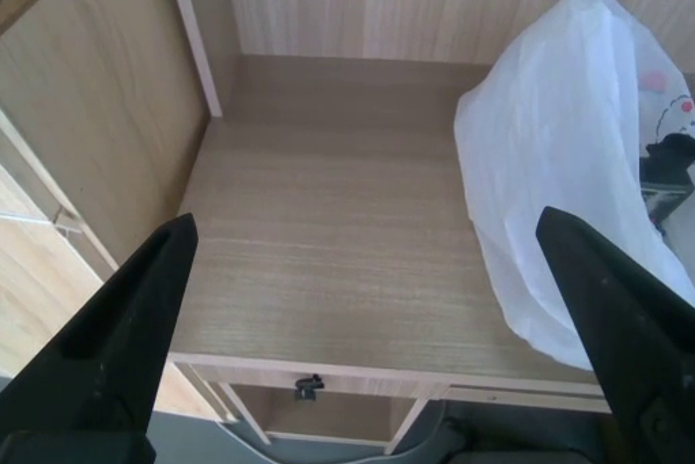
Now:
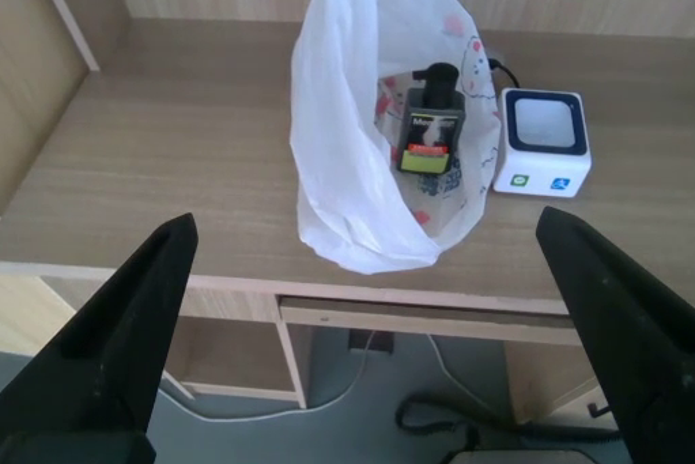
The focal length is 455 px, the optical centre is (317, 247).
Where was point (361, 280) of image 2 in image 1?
[579, 377]
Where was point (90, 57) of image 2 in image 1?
[215, 102]
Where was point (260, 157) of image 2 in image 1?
[426, 222]
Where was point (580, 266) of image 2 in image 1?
on the gripper
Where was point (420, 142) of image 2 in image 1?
hidden
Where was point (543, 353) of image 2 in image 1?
hidden
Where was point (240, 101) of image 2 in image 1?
[385, 153]
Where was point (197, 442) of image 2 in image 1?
out of view
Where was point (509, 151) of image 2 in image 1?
out of view
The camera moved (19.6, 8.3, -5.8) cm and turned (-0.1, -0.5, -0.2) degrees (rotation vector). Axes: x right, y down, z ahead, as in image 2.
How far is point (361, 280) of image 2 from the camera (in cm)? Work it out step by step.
In image 1: (579, 377)
Lens distortion: small
Corrected for the turn = (579, 377) rotated by (0.1, 0.5, 0.2) degrees = (584, 378)
Parallax in x = 584 - 361 = 223 px
Pixels from centre = 584 - 317 = 267 px
Depth = (focal length · move right - pixels from centre · move ahead) / parallax = (455 · 19.6 - 267 · (-5.8)) / 223 = (8918 - (-1548.6)) / 223 = 10466.6 / 223 = 46.9 cm
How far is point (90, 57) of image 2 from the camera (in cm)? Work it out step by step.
In image 1: (215, 102)
Lens distortion: small
Corrected for the turn = (215, 102) rotated by (0.1, 0.5, 0.2) degrees = (220, 101)
Parallax in x = 220 - 90 = 130 px
Pixels from centre = 220 - 317 = -97 px
Depth = (focal length · move right - pixels from centre · move ahead) / parallax = (455 · 19.6 - (-97) · (-5.8)) / 130 = (8918 - 562.6) / 130 = 8355.4 / 130 = 64.3 cm
